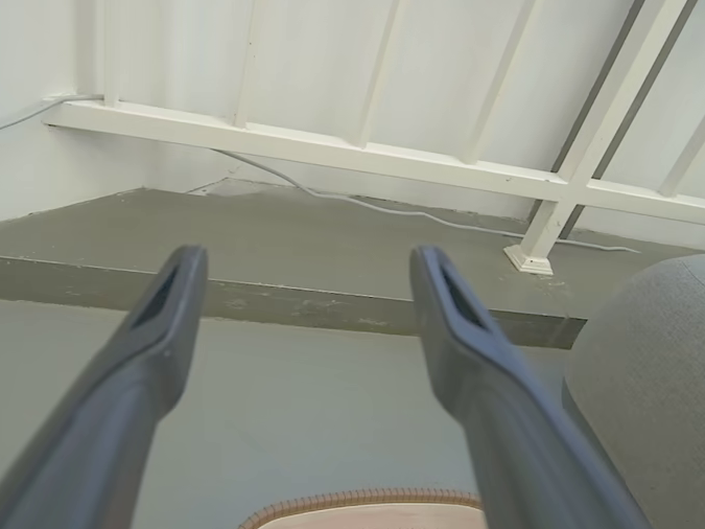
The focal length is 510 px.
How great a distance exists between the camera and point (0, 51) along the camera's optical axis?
1.840ft

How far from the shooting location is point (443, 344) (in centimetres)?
8.9

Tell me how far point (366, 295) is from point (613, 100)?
48.5cm

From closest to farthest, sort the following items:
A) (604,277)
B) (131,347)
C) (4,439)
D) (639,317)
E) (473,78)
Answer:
(131,347) < (4,439) < (639,317) < (473,78) < (604,277)

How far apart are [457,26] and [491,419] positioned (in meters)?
0.858

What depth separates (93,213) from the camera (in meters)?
0.768

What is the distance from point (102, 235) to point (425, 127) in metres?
0.570

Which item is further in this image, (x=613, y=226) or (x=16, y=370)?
(x=613, y=226)

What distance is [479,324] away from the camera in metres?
0.091

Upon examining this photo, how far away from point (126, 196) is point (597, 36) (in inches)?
33.27

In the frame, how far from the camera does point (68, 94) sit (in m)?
0.665

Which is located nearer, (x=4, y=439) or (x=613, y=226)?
(x=4, y=439)

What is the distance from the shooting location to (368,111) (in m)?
0.761

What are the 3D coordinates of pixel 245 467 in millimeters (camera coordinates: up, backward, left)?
(-231, -585, 121)

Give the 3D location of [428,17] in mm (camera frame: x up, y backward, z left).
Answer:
(390, -806, -120)

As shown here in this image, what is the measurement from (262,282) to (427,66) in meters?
0.451

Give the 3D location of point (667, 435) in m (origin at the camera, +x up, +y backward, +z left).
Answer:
(-0.169, -0.551, -0.311)

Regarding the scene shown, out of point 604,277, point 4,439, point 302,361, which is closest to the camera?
point 4,439

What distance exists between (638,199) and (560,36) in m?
0.310

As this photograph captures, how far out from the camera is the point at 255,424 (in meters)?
0.633

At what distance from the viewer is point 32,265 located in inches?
25.61

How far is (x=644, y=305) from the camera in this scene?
24.01 inches

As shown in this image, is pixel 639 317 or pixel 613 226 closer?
pixel 639 317
